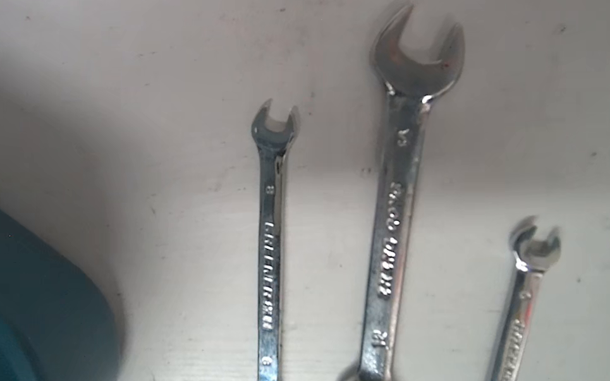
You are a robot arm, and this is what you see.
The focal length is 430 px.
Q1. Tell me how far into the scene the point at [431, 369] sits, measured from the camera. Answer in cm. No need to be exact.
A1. approximately 17 centimetres

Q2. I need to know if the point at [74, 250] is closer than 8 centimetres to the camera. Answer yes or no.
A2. no

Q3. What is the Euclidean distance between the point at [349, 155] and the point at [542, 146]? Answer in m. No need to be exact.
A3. approximately 0.06 metres

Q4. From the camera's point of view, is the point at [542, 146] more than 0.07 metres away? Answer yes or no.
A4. yes

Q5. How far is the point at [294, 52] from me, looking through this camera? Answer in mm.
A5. approximately 160 millimetres

